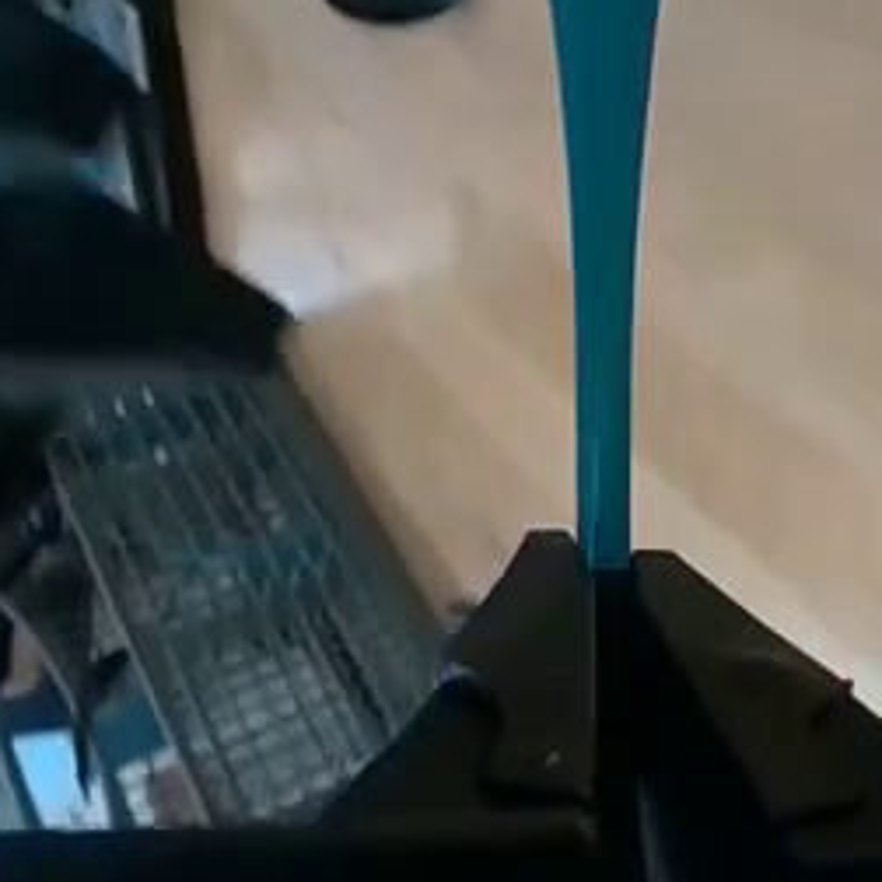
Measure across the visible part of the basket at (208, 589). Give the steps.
True span ~ 12.5 cm
Edges: (128, 642), (370, 515)
Span in the image = sqrt((370 - 128)**2 + (642 - 515)**2) = 273 px
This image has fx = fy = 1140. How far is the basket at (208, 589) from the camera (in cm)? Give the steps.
Depth = focal length * true span / span in the image = 1140 * 12.5 / 273 = 52.2 cm
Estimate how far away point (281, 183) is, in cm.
53.2
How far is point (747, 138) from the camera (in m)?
0.26
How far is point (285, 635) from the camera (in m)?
0.51
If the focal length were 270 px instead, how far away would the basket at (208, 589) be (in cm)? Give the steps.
Depth = focal length * true span / span in the image = 270 * 12.5 / 273 = 12.4 cm
